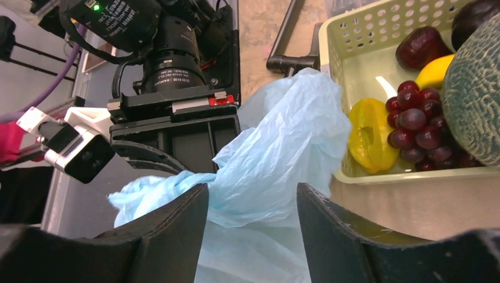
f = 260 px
Distance from the claw tips to the light-blue plastic bag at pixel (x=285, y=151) is estimated at 1.3 inches.
For alignment with the banana, the direction of travel is right.
The along-axis distance from the fingertips to the basket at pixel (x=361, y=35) works out to 10.1 inches.
From the end effector fingertips to the netted melon it is 6.0 inches.
Compared with the fingertips, the basket sits off to the side by 5.7 inches to the right.
